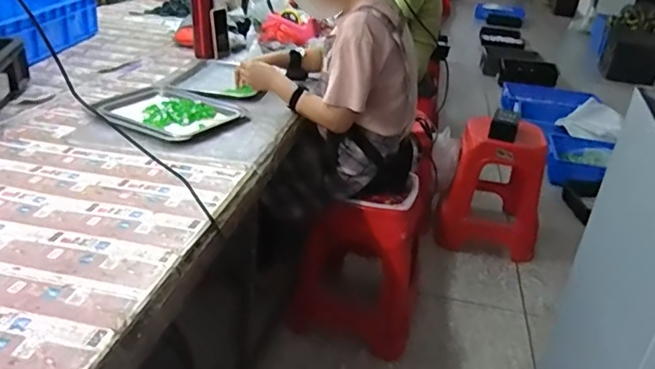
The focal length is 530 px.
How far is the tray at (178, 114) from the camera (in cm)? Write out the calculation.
Edges: (92, 104), (244, 115)
Real size ≈ 37.0 cm
Apparent size = sqrt((244 - 92)^2 + (115 - 104)^2) = 152 px
Depth = focal length * real size / apparent size = 530 * 37.0 / 152 = 129.0 cm
